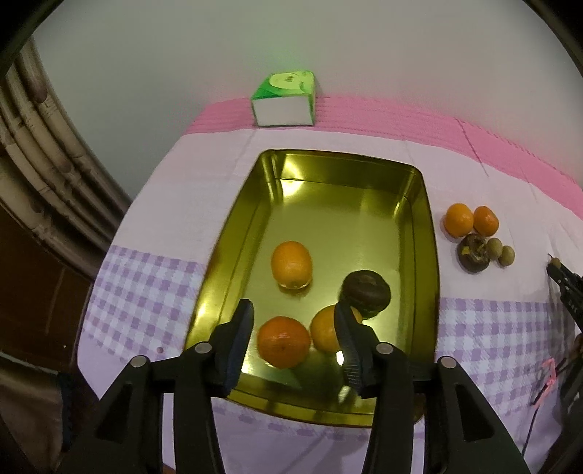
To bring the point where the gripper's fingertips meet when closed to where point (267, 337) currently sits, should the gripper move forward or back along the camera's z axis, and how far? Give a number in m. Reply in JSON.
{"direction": "forward", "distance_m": 0.020}

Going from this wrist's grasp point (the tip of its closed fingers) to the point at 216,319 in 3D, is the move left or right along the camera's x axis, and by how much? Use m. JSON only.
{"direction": "left", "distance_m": 0.066}

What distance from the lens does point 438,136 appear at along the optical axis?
30.0cm

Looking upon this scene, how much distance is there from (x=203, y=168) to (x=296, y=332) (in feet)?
0.872

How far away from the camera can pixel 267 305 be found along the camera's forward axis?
19.3 centimetres

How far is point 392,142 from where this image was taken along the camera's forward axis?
11.56 inches

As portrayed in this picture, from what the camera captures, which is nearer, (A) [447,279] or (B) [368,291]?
(B) [368,291]

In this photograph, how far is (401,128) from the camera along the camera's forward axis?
0.313 m

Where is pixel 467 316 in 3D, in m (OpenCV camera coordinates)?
(0.173, 0.069, 0.163)

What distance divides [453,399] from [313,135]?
34.5 cm

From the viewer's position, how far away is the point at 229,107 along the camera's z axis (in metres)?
0.399

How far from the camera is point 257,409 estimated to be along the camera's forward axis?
0.111m

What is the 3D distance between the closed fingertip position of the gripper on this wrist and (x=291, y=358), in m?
0.046

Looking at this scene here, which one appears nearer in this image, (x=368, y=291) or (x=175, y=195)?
(x=368, y=291)

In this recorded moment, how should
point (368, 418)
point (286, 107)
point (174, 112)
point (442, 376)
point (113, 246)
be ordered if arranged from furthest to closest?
point (174, 112), point (286, 107), point (113, 246), point (368, 418), point (442, 376)

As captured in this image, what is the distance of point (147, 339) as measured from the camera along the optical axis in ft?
0.604

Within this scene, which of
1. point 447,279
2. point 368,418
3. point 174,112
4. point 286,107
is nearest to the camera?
point 368,418

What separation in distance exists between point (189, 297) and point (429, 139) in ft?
1.374

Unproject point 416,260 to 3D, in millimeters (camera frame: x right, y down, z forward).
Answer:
(121, 13, 195)

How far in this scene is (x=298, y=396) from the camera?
0.496 ft

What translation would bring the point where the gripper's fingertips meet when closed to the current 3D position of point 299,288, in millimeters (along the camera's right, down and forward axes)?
(6, 1, 57)

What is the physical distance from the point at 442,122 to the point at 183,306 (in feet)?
1.727

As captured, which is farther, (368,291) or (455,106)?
(455,106)

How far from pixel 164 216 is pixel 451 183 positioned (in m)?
0.395

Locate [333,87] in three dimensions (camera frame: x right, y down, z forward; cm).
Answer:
(8.2, -31.9, 36.3)

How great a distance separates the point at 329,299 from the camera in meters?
0.191

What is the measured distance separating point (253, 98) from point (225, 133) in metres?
0.084
